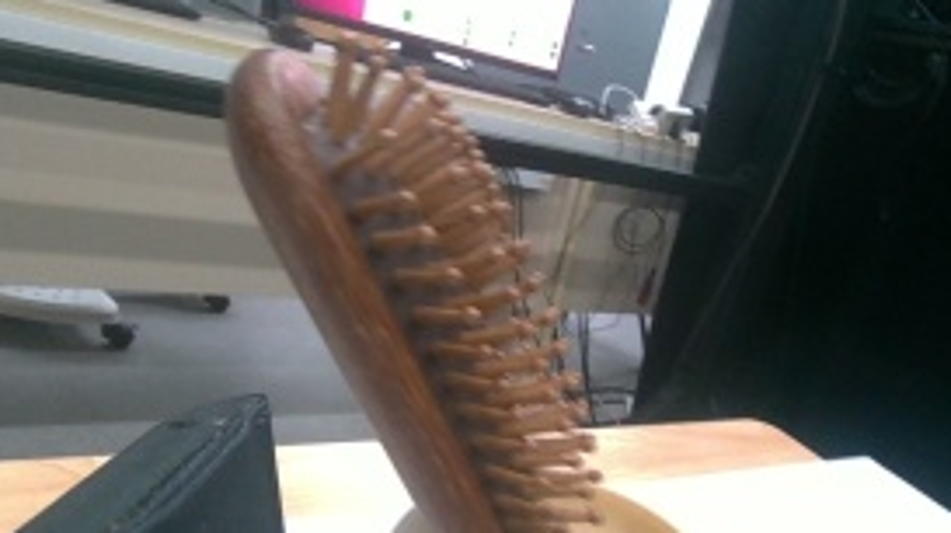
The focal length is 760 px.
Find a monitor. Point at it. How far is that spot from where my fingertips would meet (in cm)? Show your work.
Where the fingertips would meet: at (616, 426), depth ≈ 11.4 cm
Monitor: at (482, 8), depth ≈ 162.4 cm
Ahead = object depth − fingertip depth = 162.4 − 11.4 = 151.0 cm
Right of the fingertips ≈ -15.9 cm
Down from the fingertips ≈ -80.1 cm
Straight-line distance = √(ahead² + right² + down²) = √(151.0² + (-15.9)² + (-80.1)²) = 171.7 cm
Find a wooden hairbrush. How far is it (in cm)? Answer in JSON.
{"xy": [367, 175], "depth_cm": 12.1}
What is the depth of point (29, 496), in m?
0.339
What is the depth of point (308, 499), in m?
0.370
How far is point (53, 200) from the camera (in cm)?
114.1
